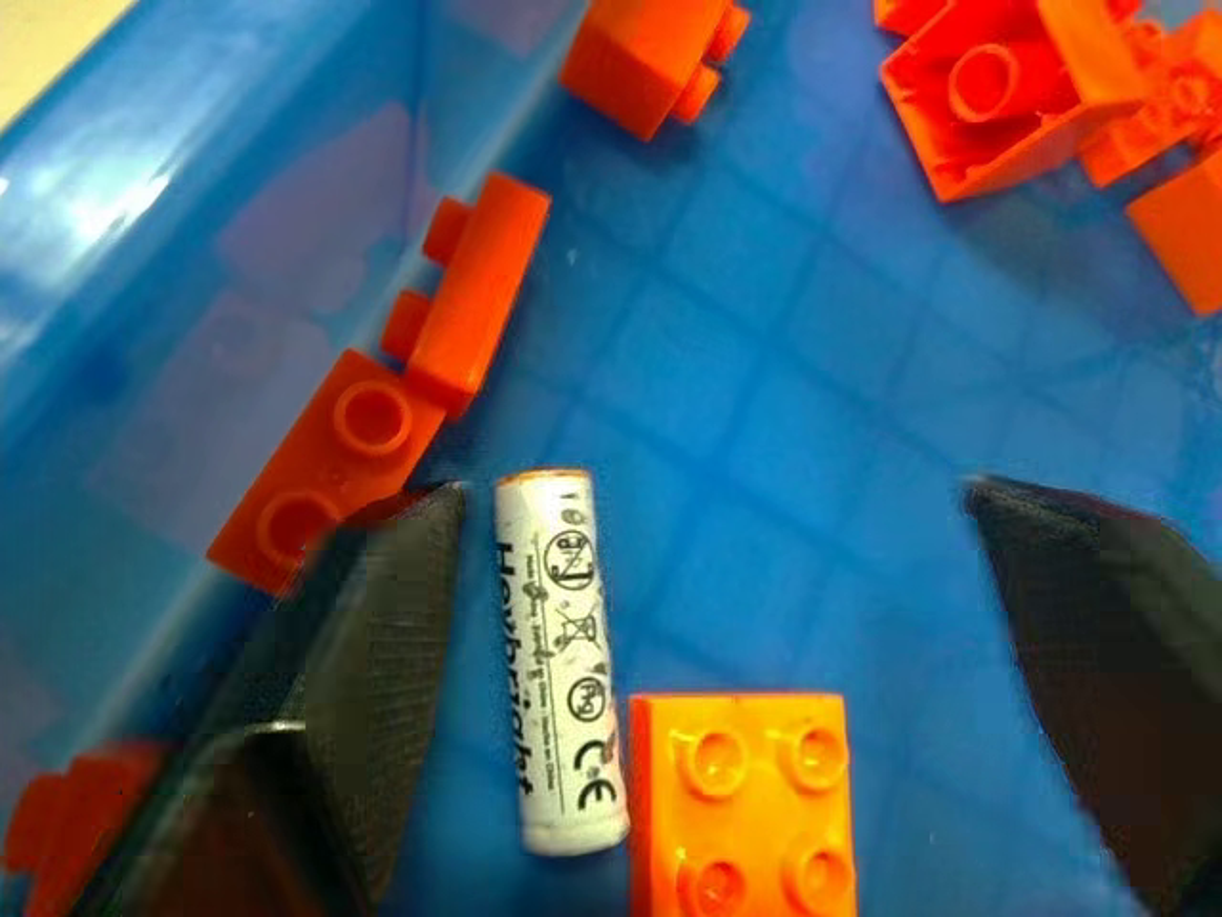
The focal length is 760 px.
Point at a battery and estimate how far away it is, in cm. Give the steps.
Location: (564, 661)
Edge pixels: (541, 468), (577, 854)
Apparent span = sqrt((577 - 541)^2 + (854 - 468)^2) = 388 px
True span ≈ 4.9 cm
Depth = focal length * true span / apparent span = 760 * 4.9 / 388 = 9.6 cm
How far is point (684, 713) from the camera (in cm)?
10.0
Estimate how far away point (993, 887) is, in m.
0.12
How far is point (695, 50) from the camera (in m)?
0.12
